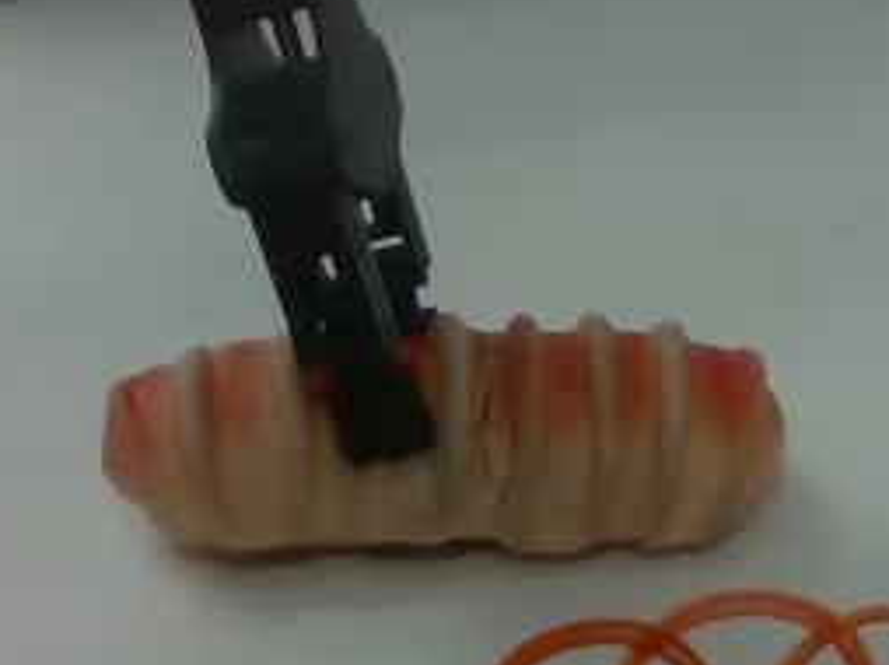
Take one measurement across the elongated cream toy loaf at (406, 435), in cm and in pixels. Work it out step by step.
Physical size: about 14.5 cm
Edge pixels: (106, 435), (782, 435)
Apparent size = 782 - 106 = 676 px
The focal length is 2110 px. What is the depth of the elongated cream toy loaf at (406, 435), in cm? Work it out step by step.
Distance from the camera = focal length * physical size / apparent size = 2110 * 14.5 / 676 = 45.3 cm
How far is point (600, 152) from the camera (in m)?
0.702
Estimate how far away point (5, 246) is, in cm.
63.5
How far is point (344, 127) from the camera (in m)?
0.413
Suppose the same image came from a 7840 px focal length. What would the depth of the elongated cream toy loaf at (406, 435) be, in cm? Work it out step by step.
Distance from the camera = focal length * physical size / apparent size = 7840 * 14.5 / 676 = 168.2 cm
